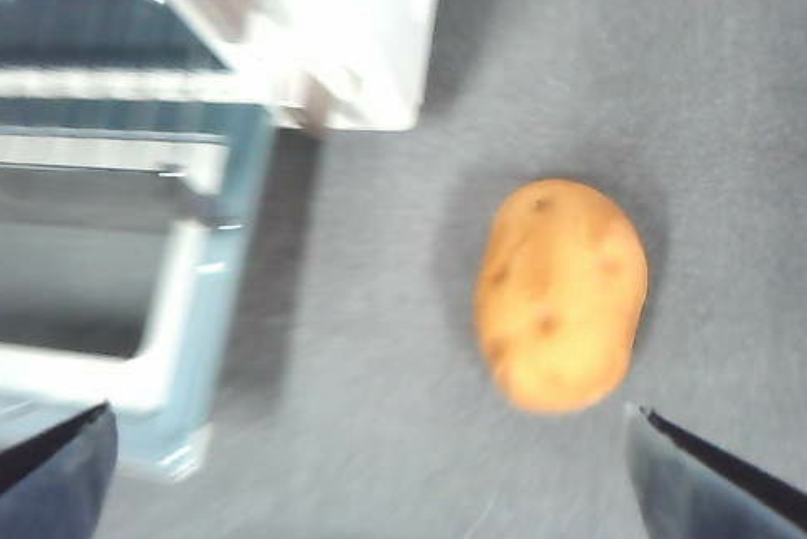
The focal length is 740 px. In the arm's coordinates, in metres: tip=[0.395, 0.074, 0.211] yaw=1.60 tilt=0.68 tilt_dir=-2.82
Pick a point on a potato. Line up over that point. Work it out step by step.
Potato: pixel (560, 294)
Spot straight below the gripper: (483, 463)
Gap right in the picture ≈ 0.035 m
Gap up in the picture ≈ 0.058 m
Picture right, in the arm's axes = (cos(yaw), sin(yaw)) = (cos(1.60), sin(1.60)) = (-0.029, 1.000)
Picture up, in the arm's axes = (-sin(yaw), cos(yaw)) = (-1.000, -0.029)
Move = gap right × picture right + gap up × picture up = 0.035 × (-0.029, 1.000) + 0.058 × (-1.000, -0.029) = (-0.059, 0.033) m
Goal = tip + move = (0.395, 0.074) + (-0.059, 0.033) = (0.336, 0.107) m
Distance to move = √((-0.059)² + 0.033²) = 0.068 m
Already lined up (within 0.02 m)? 0.068 ≥ 0.02, so no
